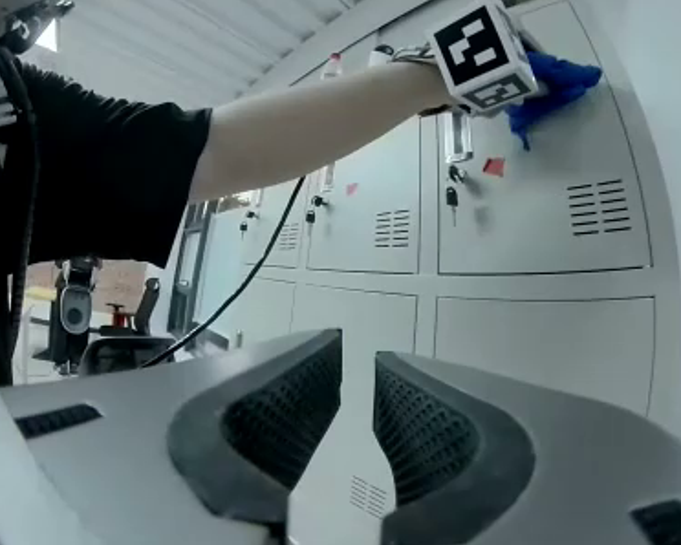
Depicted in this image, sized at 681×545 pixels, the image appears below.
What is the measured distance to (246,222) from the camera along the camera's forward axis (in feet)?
2.551

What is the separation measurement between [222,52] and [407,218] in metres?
1.964

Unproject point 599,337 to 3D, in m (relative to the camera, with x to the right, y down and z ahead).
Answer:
(0.271, 0.086, 0.231)

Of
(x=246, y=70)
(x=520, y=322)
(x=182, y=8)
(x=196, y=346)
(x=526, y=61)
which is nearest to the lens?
(x=526, y=61)

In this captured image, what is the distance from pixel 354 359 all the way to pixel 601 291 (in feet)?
1.185

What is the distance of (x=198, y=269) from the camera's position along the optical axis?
3.044m

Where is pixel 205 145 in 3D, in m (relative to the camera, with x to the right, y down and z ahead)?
(-0.142, -0.125, 0.252)

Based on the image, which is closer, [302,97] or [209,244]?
[302,97]

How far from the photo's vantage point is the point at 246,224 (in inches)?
30.48

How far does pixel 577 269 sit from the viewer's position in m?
0.250

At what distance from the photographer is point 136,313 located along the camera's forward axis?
2947 millimetres

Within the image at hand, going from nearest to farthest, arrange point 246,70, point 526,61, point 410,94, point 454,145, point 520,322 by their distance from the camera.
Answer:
point 526,61 < point 410,94 < point 520,322 < point 454,145 < point 246,70

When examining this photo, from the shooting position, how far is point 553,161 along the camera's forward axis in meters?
0.265

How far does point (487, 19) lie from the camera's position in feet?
0.449

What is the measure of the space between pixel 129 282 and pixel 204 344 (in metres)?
1.447

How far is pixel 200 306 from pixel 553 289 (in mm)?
3222

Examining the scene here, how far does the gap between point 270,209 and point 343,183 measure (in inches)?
10.55

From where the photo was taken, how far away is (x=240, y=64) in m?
1.577

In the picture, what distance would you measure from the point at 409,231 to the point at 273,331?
15.32 inches

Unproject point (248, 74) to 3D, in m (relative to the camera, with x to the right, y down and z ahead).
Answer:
(-0.733, -1.440, 1.681)

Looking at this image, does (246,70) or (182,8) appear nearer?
(182,8)

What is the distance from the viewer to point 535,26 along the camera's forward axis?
25.9 cm

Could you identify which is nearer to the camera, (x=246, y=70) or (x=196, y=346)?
(x=246, y=70)
